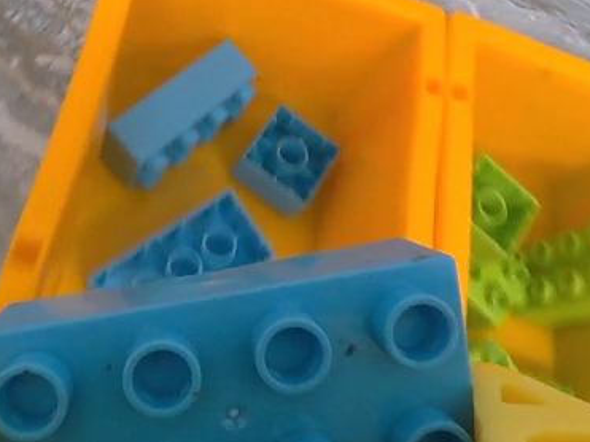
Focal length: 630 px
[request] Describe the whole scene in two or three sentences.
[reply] Toy building bricks are sorted by colour into orange-yellow containers, with blue ones on the left and green ones on the right. A big blue brick with round studs fills the bottom of the view, close to the camera. Part of a yellow object shows in the bottom right corner, and a grey surface is visible around the containers.
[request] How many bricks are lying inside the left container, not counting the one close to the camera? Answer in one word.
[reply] Three
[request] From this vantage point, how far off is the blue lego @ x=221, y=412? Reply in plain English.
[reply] Roughly 7.3 cm from the viewpoint.
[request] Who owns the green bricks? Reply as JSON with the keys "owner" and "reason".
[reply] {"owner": null, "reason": "The photo doesn't show who owns the green bricks, so I can't tell."}
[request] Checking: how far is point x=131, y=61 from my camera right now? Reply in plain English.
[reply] Roughly 25.5 cm.
